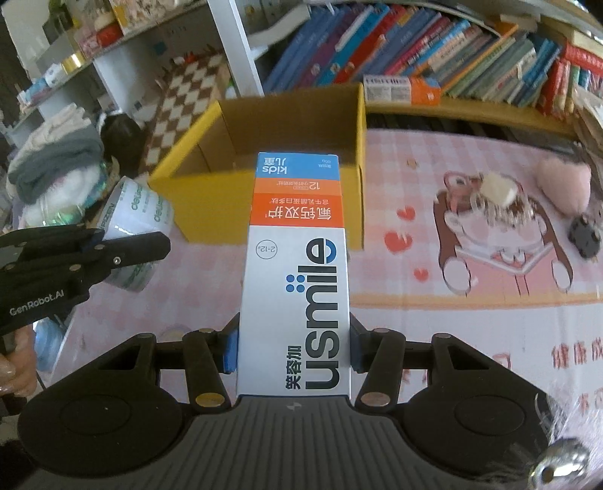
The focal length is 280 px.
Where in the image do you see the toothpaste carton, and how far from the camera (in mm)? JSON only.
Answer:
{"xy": [297, 264], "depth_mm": 130}

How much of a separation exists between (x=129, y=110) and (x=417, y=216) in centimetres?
77.0

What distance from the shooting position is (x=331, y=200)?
14.7cm

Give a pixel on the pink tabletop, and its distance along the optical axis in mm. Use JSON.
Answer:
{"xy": [470, 332], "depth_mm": 231}

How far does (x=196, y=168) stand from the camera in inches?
14.91

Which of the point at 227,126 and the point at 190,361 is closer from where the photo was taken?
the point at 190,361

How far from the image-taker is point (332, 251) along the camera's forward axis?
134mm

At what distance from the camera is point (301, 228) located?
0.455 feet

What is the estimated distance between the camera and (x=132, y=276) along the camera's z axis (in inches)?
6.79

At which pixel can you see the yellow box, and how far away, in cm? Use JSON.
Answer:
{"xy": [210, 210], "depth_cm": 31.2}

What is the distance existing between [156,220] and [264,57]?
18.52 inches

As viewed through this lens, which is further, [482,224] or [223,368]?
[482,224]

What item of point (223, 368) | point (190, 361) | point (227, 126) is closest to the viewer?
point (190, 361)

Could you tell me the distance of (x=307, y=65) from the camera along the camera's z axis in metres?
0.475

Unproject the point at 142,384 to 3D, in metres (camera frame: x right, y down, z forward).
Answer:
(-0.037, 0.033, 0.057)

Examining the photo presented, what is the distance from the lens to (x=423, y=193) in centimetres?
35.3

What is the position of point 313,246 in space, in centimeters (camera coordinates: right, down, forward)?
(1.0, -0.2, 13.5)

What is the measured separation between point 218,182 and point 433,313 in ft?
0.841

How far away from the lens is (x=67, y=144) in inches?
14.99

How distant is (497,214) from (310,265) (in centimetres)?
30.8
